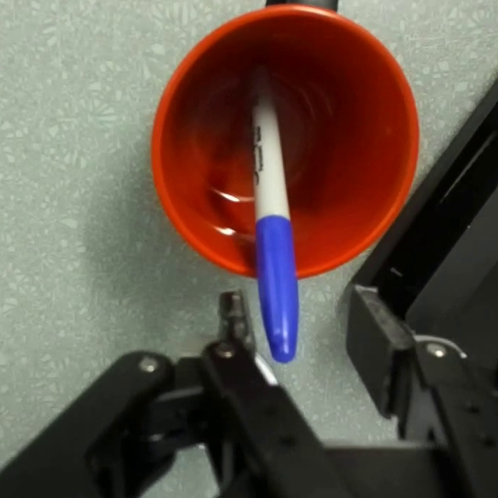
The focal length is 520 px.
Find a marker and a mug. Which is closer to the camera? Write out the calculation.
Marker: at (276, 269), depth ≈ 17.1 cm
Mug: at (339, 84), depth ≈ 20.1 cm
Comparison: 17.1 < 20.1
Closer to the camera: marker
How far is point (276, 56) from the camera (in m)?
0.208
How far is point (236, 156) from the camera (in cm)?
24.7
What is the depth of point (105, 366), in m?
0.285
